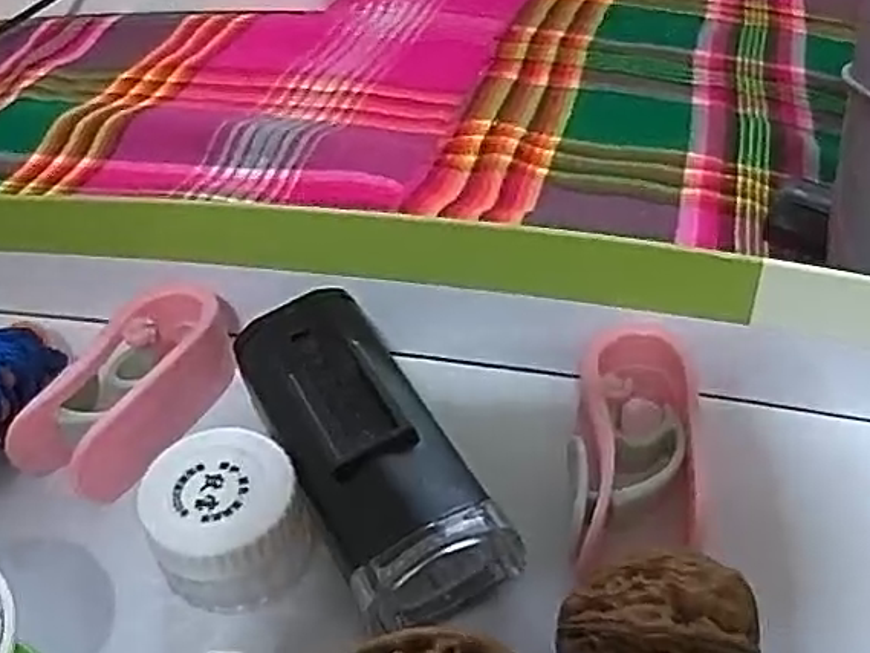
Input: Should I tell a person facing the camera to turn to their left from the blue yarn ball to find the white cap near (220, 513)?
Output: yes
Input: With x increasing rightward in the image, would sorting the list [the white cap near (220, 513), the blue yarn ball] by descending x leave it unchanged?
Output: yes
